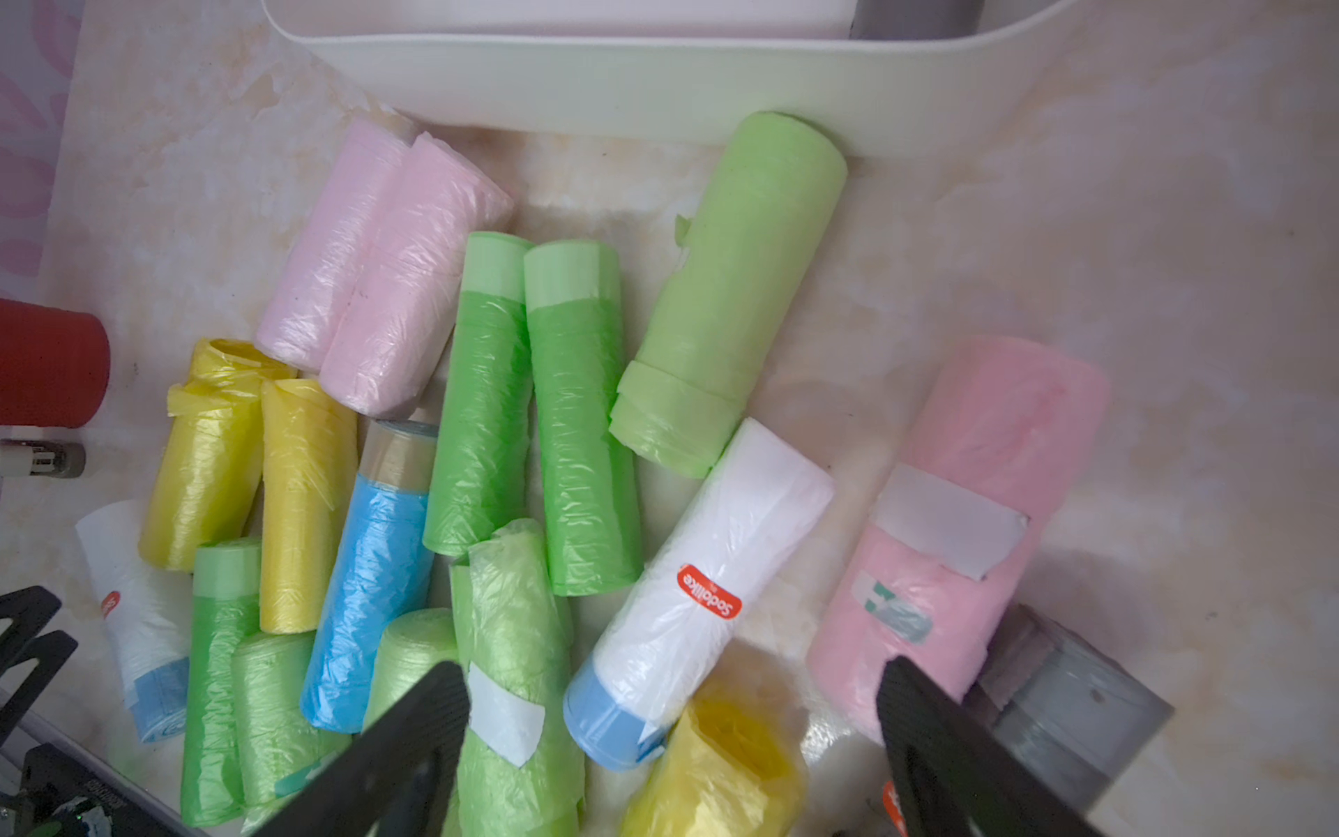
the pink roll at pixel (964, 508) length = 129 mm
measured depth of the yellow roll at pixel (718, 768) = 176 mm
